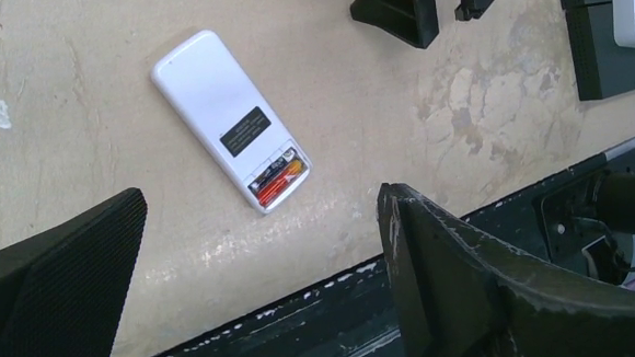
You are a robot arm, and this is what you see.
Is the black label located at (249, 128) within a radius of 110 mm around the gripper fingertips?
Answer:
no
